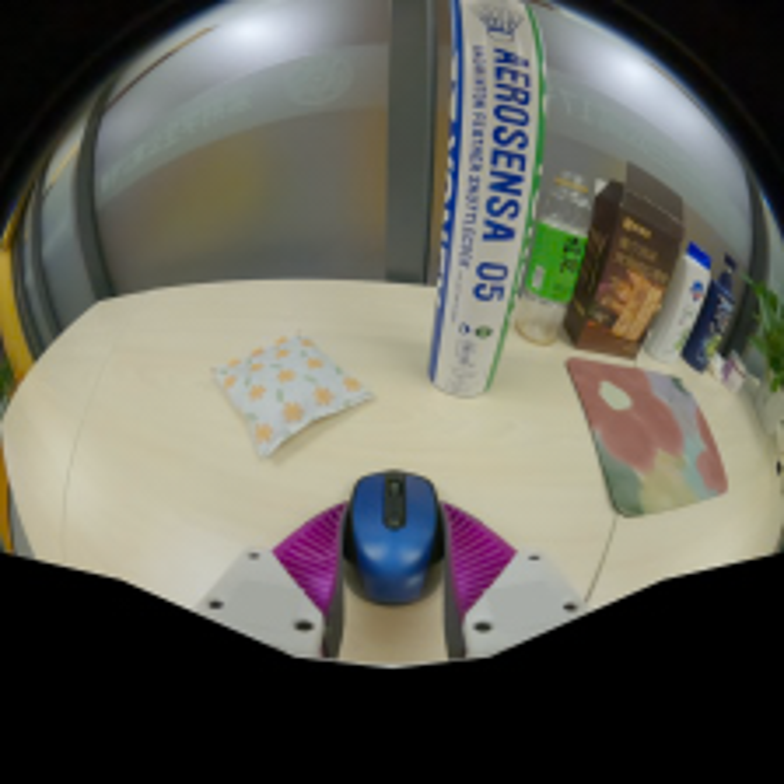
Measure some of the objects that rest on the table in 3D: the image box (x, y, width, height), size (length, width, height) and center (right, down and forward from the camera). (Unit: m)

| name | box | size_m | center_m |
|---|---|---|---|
| floral fabric pouch | [214, 336, 157, 119] | [0.114, 0.100, 0.028] | [-0.096, -0.004, 0.261] |

